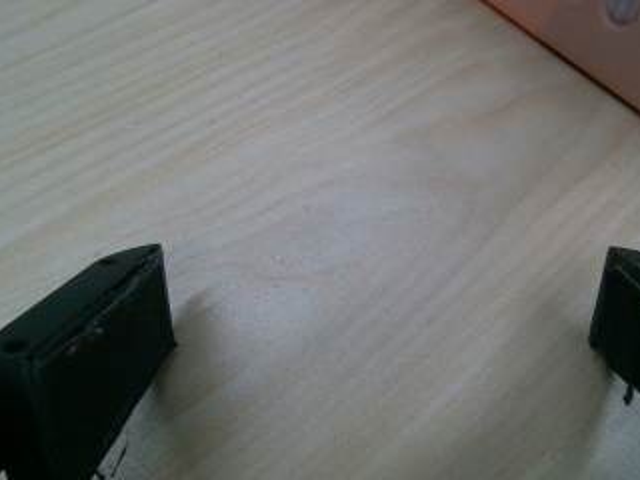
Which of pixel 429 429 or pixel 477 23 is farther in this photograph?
pixel 477 23

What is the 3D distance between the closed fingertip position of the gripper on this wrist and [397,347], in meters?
0.021

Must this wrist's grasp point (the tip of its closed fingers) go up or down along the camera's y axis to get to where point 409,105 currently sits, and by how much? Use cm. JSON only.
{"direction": "up", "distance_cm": 5.0}

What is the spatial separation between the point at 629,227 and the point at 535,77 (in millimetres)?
57

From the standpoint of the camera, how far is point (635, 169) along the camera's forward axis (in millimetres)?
121

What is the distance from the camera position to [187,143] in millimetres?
129

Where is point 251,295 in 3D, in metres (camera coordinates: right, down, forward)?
(-0.017, 0.014, 0.108)

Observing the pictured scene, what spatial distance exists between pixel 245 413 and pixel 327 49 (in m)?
0.114

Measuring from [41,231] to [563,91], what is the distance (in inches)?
6.24

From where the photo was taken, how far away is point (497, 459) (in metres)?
0.090

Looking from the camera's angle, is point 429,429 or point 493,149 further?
point 493,149

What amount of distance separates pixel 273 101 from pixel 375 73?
0.034 meters

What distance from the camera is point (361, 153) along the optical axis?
126mm

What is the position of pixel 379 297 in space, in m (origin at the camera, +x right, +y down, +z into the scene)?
(0.015, 0.014, 0.107)

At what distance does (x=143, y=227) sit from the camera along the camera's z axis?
0.384 ft

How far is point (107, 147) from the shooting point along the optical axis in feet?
0.421

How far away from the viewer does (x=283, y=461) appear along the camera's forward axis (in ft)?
0.301

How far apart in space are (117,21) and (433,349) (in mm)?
148

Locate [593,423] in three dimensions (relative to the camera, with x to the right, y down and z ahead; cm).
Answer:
(6.0, 4.0, 9.2)

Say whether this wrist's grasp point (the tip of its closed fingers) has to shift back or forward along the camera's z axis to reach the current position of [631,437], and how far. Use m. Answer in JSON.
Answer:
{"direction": "back", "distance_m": 0.022}

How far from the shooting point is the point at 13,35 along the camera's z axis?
148mm

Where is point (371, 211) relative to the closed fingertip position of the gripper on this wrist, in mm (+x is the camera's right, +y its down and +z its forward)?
(-2, -15, 5)

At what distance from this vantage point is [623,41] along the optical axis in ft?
0.392
